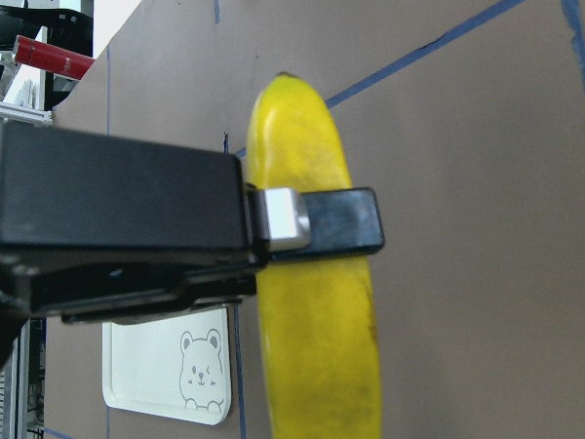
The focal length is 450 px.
Prompt: If I'm looking through this camera, how far away is point [304, 57]? Roughly is fine.
Response: 485 millimetres

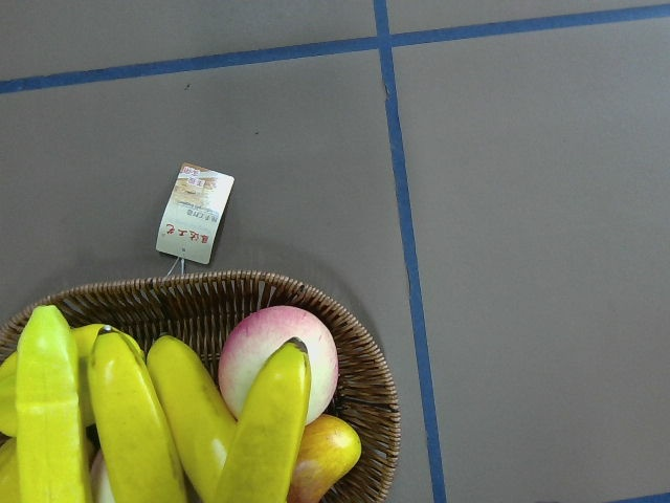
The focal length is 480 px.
Prompt: If I'm looking through this camera, how far away is point [21, 110]? Roughly is fine.
Response: 375 millimetres

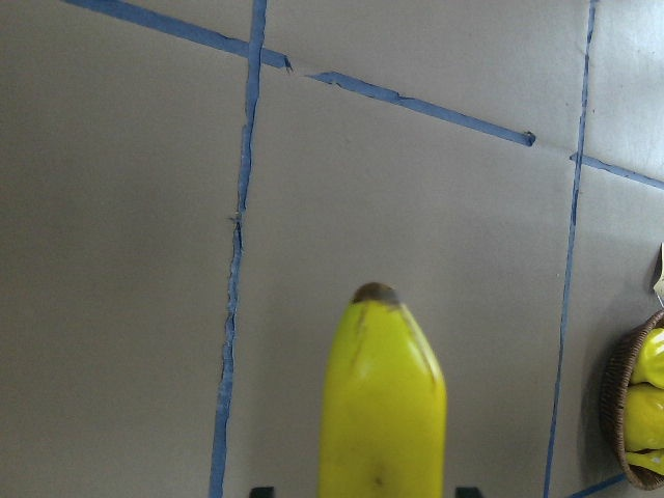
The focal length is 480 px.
Prompt: If I'm looking through this camera, how far away is point [625, 270]? Roughly is fine.
Response: 609 millimetres

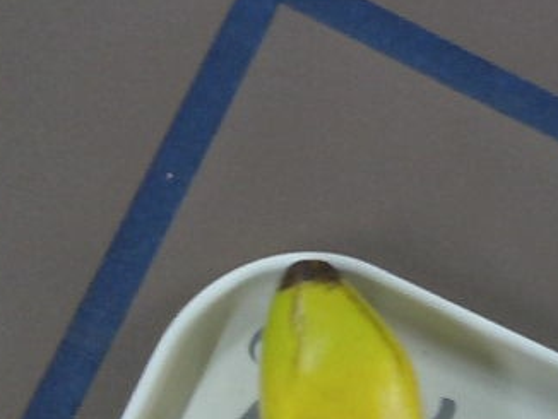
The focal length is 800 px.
Prompt: If I'm looking through this camera, how far away is point [298, 209]? Roughly is fine.
Response: 183 millimetres

